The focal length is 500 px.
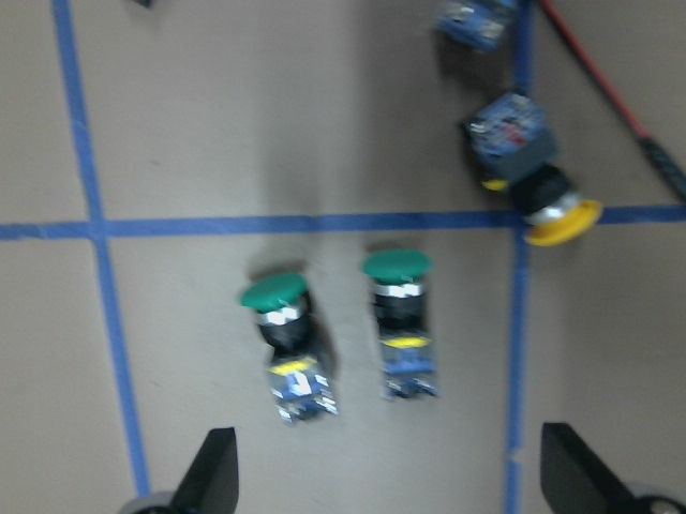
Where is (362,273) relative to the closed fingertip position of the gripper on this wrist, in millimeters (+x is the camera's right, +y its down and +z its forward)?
(-3, -49, 133)

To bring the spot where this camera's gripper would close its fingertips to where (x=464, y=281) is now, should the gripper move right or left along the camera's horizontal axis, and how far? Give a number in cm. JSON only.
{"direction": "right", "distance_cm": 5.8}

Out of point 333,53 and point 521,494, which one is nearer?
point 333,53

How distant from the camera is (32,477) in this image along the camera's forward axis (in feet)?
1.06

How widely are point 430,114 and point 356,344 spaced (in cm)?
14.1

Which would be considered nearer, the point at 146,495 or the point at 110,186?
the point at 110,186

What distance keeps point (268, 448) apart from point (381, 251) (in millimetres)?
148

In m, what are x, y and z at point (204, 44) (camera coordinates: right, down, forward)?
(-0.074, -0.113, 0.260)

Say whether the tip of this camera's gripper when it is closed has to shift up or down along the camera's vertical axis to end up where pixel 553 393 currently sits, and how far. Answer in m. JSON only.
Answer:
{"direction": "down", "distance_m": 0.027}

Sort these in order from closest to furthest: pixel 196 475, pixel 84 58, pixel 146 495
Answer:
1. pixel 196 475
2. pixel 84 58
3. pixel 146 495

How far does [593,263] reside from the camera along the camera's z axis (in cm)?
29.2

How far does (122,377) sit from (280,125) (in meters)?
0.18

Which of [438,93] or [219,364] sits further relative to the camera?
[219,364]

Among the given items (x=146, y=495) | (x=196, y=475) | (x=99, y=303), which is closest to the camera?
(x=196, y=475)

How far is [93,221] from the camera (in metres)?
0.28

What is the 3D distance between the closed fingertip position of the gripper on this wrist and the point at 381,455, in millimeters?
177

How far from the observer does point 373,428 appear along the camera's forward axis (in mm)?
318

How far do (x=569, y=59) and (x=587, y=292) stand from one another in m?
0.13

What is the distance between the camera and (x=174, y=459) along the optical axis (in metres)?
0.32

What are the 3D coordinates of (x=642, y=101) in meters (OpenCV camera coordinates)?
(0.162, -0.086, 0.270)

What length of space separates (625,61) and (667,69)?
0.077ft

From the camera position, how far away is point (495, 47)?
0.26 meters

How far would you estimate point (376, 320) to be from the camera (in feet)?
0.91

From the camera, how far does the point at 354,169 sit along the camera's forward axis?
0.28m

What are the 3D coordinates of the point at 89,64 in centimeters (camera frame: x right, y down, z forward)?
(-13.6, -10.3, 26.2)

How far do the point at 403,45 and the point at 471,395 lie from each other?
21.0 centimetres

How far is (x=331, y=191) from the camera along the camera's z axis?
28.0cm
